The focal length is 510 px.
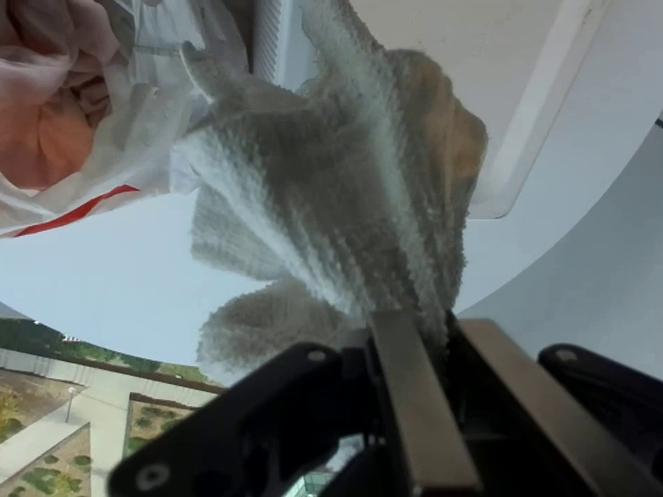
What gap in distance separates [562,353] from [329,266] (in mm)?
63

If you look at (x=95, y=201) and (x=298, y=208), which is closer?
(x=298, y=208)

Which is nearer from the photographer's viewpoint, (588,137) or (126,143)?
(126,143)

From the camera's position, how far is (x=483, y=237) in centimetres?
81.2

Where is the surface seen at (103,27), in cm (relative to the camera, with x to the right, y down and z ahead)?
(-18.9, -18.4, 41.5)

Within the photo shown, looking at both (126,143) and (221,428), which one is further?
(126,143)

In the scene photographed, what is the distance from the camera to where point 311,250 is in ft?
0.479

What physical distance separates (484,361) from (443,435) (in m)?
0.037

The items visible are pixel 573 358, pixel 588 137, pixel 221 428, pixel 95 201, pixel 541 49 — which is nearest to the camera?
pixel 221 428

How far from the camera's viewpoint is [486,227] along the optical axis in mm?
799

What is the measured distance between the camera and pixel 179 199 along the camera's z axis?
652mm

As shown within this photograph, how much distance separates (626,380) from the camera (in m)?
0.114

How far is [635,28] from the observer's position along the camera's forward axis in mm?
621

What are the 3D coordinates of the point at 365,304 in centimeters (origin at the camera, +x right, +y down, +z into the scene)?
(0.9, 1.6, 14.1)

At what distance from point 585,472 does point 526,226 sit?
2.614ft

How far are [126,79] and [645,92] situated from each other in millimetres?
648

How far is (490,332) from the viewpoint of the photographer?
0.135m

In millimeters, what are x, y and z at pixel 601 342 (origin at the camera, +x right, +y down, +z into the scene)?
(605, 210, 1160)

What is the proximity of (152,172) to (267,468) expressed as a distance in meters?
0.443

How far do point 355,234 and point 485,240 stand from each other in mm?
714

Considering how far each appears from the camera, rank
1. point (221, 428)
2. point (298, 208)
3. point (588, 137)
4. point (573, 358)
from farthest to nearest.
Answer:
point (588, 137), point (298, 208), point (573, 358), point (221, 428)

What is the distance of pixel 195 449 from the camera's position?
0.086 metres

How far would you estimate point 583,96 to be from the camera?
2.210 feet
